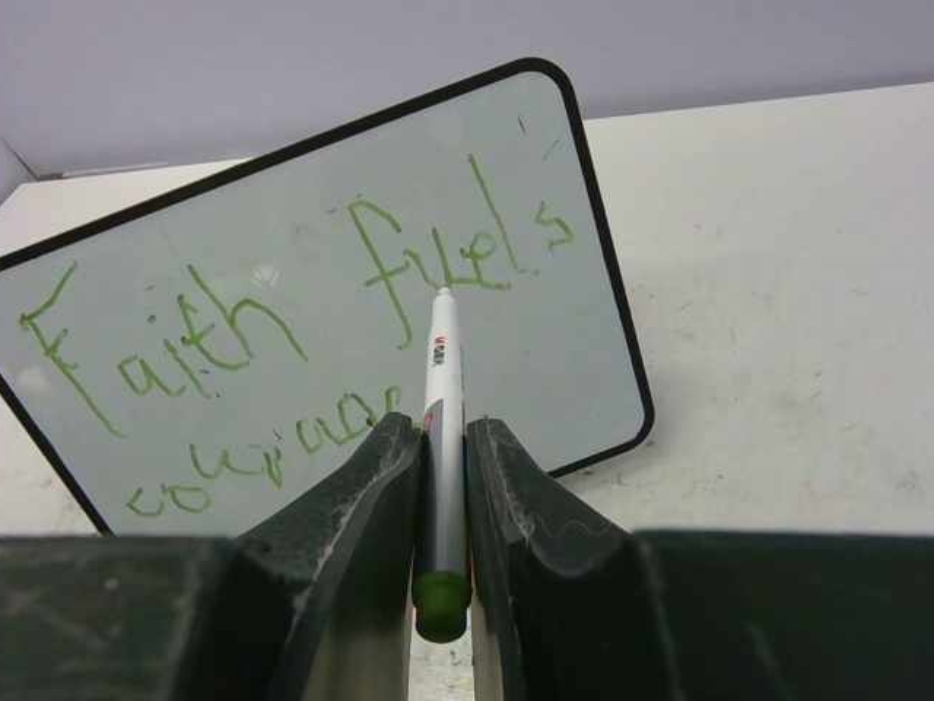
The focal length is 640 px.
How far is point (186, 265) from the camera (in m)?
0.29
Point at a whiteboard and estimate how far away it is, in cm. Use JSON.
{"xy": [194, 336], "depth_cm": 30.2}
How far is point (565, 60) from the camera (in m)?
0.58
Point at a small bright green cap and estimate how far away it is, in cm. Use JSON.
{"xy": [440, 587], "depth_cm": 9.2}
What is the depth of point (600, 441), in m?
0.35
